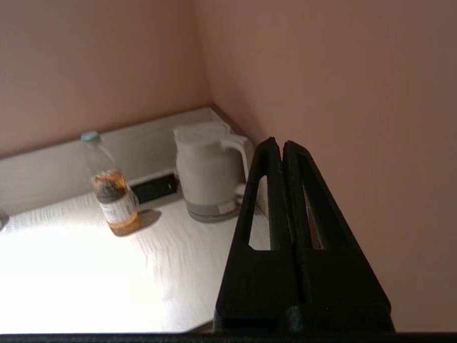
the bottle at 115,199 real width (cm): 6
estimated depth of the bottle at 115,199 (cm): 65
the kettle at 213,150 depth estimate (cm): 63
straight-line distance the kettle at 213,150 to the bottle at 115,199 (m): 0.23
